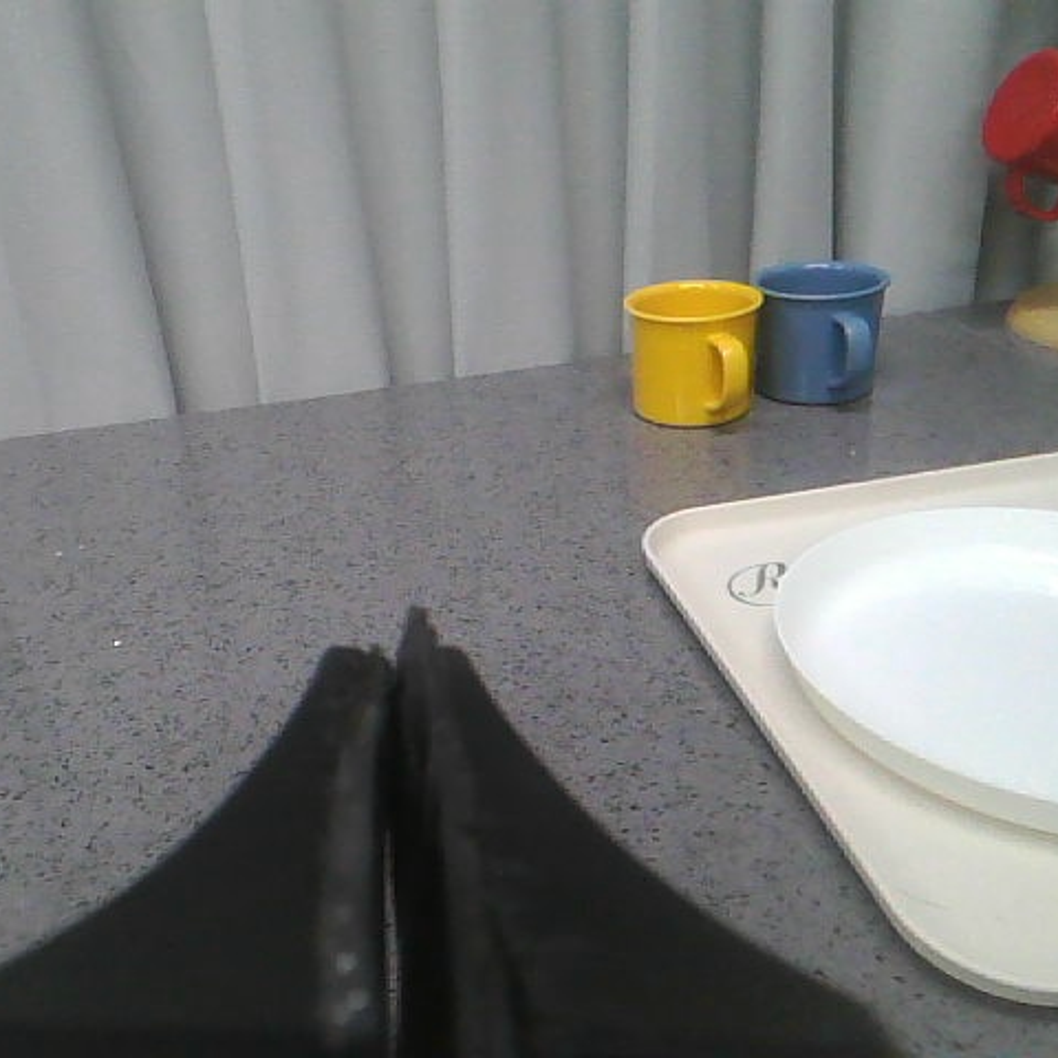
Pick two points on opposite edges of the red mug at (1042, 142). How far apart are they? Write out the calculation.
Real size ≈ 10.1 cm
Opposite edges: (1042, 51), (1042, 219)
Size in the image = 219 - 51 = 168 px
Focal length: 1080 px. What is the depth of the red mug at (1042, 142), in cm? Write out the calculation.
Distance from the camera = focal length · real size / size in the image = 1080 · 10.1 / 168 = 64.9 cm
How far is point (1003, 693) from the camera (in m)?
0.382
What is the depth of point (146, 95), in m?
0.663
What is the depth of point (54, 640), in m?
0.485
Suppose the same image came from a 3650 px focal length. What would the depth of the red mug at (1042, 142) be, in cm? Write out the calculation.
Distance from the camera = focal length · real size / size in the image = 3650 · 10.1 / 168 = 219.4 cm
